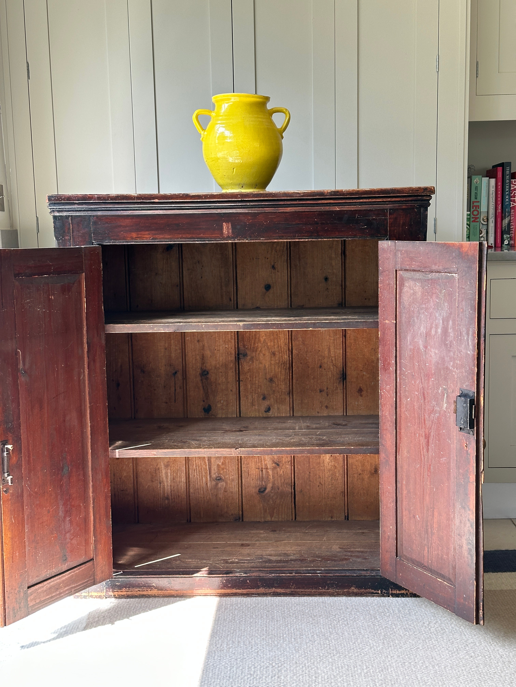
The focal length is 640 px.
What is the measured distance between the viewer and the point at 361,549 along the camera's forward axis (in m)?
1.98

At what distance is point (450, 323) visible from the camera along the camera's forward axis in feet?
5.06

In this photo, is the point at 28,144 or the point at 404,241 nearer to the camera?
the point at 404,241

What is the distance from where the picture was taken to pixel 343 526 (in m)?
2.17

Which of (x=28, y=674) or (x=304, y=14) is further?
(x=304, y=14)

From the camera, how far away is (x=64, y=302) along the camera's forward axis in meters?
1.70

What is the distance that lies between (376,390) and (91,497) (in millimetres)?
1010

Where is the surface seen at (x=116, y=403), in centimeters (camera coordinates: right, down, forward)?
(-50, 21, 224)

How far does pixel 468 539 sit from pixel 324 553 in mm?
544

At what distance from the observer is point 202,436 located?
200 cm

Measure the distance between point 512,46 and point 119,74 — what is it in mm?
1438

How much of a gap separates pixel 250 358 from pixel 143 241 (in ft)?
2.00

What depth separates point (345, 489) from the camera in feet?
7.29

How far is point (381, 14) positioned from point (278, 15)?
1.17 feet

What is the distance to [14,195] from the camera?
229 centimetres

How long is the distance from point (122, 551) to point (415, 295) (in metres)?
1.20

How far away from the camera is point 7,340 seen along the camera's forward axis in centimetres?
157

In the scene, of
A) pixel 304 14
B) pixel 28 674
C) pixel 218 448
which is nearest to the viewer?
pixel 28 674

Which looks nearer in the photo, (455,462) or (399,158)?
(455,462)

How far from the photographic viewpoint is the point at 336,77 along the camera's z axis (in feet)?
7.30

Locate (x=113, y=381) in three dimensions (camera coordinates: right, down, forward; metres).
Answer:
(-0.51, 0.13, 2.23)

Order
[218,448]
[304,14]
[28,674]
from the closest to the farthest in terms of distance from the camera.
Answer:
[28,674] → [218,448] → [304,14]

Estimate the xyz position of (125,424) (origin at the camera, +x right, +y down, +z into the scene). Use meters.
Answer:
(-0.45, 0.28, 2.17)
